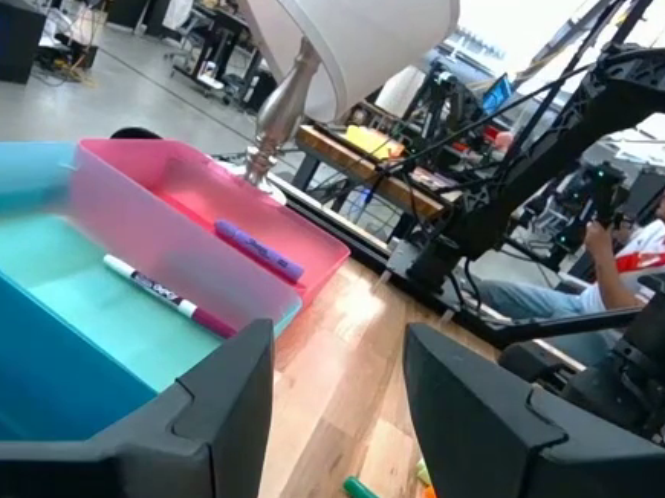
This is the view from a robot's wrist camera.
**Question:** gripper needs to close in on the green marker at pixel (x=352, y=485) — up or down in the frame?
1. down 2. up
**Answer:** 1. down

**Question:** The green marker at pixel (x=352, y=485) to the right of the gripper?
1. No 2. Yes
**Answer:** 2. Yes

**Question:** Will the fingertips stop short of the green marker at pixel (x=352, y=485) if the gripper is pushed forward 300 mm?
1. No 2. Yes
**Answer:** 1. No

